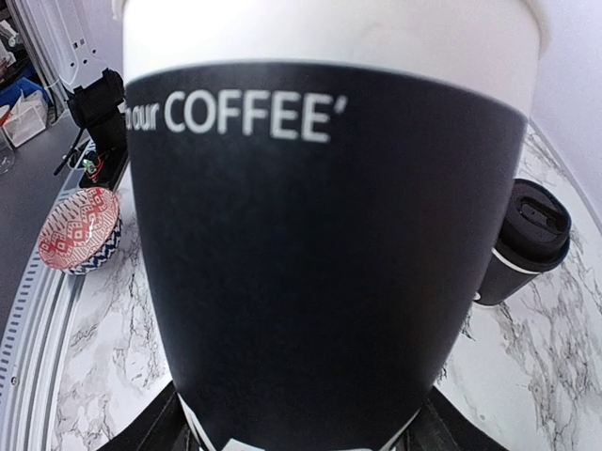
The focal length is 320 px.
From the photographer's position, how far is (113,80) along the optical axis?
1.262 feet

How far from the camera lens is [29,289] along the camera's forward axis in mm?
328

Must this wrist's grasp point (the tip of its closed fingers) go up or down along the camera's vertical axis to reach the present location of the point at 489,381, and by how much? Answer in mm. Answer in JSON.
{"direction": "down", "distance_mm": 96}

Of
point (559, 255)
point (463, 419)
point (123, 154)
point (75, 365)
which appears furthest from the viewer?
point (123, 154)

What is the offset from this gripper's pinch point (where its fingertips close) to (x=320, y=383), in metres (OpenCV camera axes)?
(0.003, -0.025, -0.044)

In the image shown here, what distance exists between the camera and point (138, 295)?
32.0 cm

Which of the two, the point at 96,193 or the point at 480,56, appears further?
the point at 96,193

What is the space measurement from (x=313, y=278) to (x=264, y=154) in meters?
0.017

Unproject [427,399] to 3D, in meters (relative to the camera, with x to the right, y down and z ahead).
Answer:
(0.034, 0.045, 0.070)

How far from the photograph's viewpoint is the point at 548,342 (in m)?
0.253

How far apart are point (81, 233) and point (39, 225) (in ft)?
0.414

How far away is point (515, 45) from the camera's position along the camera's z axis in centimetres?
3.6

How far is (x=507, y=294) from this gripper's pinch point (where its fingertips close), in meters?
0.248

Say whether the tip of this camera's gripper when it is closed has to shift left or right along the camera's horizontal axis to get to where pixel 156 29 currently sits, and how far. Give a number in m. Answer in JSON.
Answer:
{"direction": "left", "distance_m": 0.020}

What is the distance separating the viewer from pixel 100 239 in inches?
14.11

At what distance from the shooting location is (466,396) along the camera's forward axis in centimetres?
23.6

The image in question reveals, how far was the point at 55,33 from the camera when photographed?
0.272 meters

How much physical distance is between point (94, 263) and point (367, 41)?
35.2 centimetres

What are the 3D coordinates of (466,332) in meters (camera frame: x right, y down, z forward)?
(0.169, 0.107, 0.275)

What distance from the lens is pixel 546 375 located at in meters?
0.233

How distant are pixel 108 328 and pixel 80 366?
0.055m

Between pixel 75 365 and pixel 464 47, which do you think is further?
pixel 75 365

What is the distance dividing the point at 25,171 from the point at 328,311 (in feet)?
2.321

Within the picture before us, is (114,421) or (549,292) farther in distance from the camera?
(549,292)

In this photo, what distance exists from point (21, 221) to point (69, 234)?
0.579ft

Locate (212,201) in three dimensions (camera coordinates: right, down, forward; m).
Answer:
(-0.011, -0.003, 0.042)

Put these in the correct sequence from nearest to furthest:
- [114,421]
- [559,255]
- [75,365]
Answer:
[559,255]
[114,421]
[75,365]
